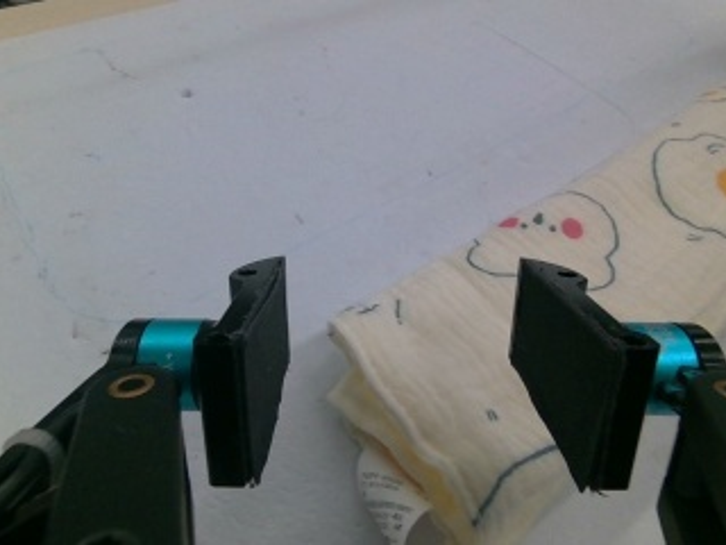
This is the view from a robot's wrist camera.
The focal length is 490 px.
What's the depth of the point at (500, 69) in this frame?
The camera is 28.8 centimeters from the point at (500, 69).
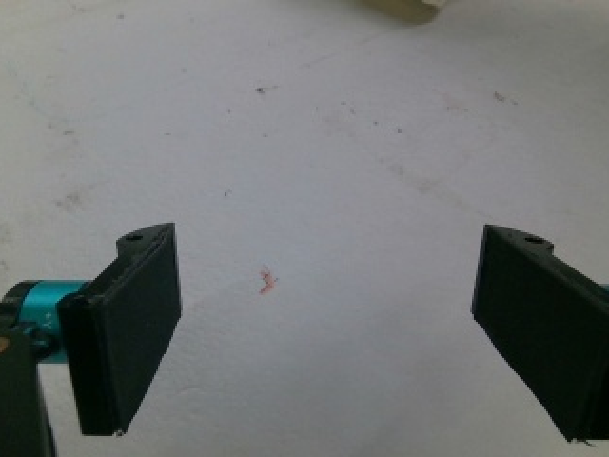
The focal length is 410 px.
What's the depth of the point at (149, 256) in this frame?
The camera is 8.4 centimeters from the point at (149, 256).
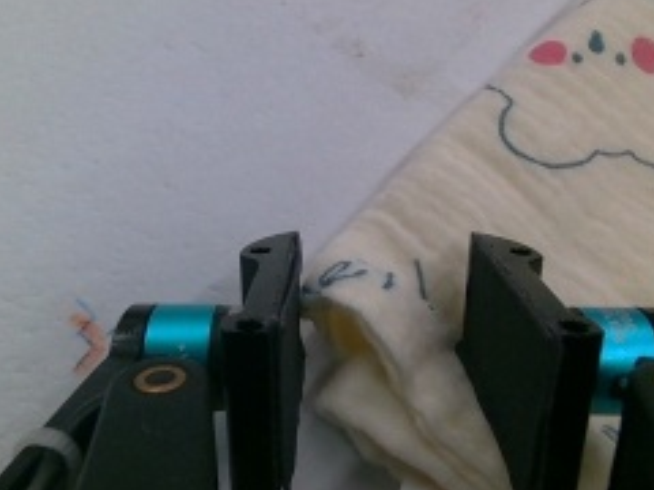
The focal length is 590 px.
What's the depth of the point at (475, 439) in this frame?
The camera is 8.5 centimeters from the point at (475, 439).
